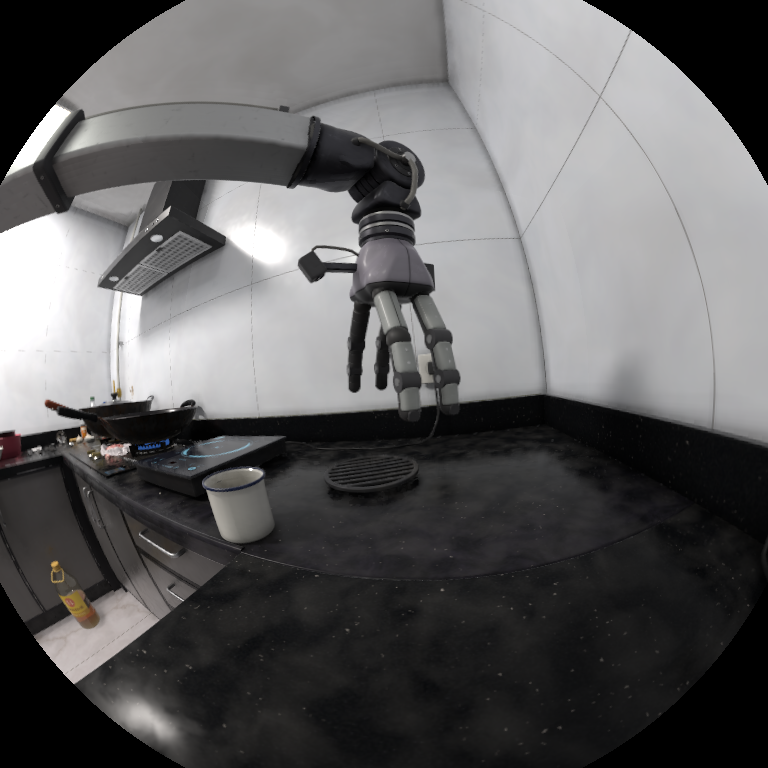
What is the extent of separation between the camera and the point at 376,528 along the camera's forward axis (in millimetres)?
294

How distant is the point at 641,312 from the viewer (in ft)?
0.828

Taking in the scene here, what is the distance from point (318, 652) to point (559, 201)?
803 millimetres

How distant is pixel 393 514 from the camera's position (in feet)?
1.071

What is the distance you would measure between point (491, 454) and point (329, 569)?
417 millimetres

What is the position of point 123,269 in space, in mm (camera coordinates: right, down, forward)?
(-1255, -552, 711)

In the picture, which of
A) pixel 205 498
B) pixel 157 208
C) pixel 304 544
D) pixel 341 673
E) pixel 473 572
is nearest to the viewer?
pixel 341 673

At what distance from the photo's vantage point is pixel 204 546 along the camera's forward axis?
245 mm

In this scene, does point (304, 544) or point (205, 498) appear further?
point (205, 498)

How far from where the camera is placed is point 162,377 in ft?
3.274

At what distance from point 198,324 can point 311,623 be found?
3.894ft

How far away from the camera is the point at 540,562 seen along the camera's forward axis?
17.4 cm

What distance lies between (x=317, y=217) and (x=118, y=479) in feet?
3.470

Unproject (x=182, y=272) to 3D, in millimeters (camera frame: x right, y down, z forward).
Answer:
(-1016, -562, 952)

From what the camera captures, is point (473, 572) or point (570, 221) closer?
point (473, 572)

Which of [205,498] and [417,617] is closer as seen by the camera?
[417,617]

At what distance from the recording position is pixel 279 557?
0.757 feet

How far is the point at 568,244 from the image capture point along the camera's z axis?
16.64 inches

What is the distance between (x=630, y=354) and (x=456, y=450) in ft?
1.409

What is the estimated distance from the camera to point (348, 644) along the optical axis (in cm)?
11.9

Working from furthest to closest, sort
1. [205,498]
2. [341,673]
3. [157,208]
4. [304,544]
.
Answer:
[157,208] → [205,498] → [304,544] → [341,673]

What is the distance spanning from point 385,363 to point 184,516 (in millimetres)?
404

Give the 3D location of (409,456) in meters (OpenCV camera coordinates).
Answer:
(0.059, 0.168, 0.585)
